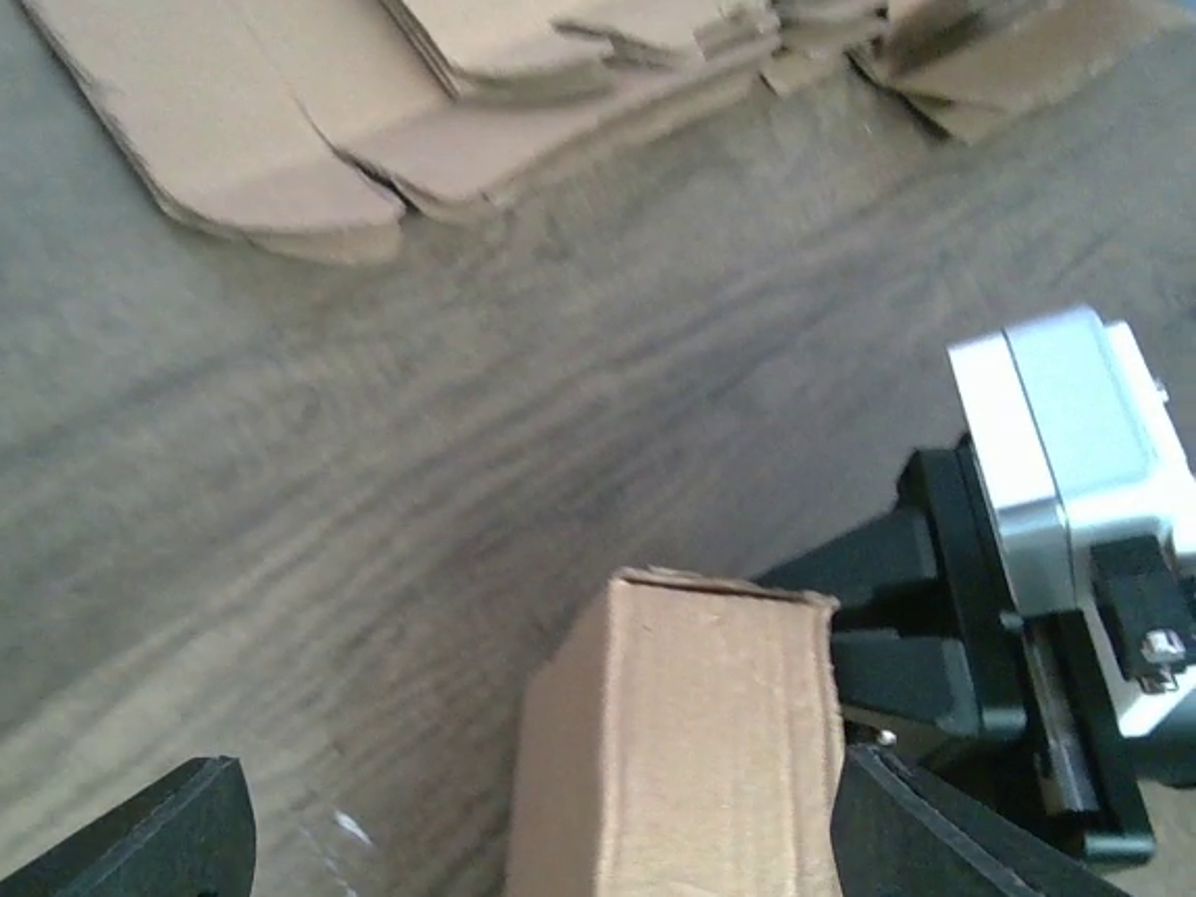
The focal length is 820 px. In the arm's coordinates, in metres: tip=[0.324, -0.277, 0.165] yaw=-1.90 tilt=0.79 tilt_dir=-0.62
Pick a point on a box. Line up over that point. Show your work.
Box: at (670, 864)
Going straight down, the gripper lands at: (398, 788)
Error right in the image ≈ 0.037 m
Error up in the image ≈ -0.013 m
Image right, in the arm's axes = (cos(yaw), sin(yaw)) = (cos(-1.90), sin(-1.90)) = (-0.323, -0.946)
Image up, in the arm's axes = (-sin(yaw), cos(yaw)) = (0.946, -0.323)
Move = error right × image right + error up × image up = 0.037 × (-0.323, -0.946) + (-0.013) × (0.946, -0.323) = (-0.024, -0.031) m
New position = tip + move = (0.324, -0.277) + (-0.024, -0.031) = (0.300, -0.308) m
Distance to move = √((-0.024)² + (-0.031)²) = 0.039 m
Already lined up (within 0.02 m)? 0.039 ≥ 0.02, so no
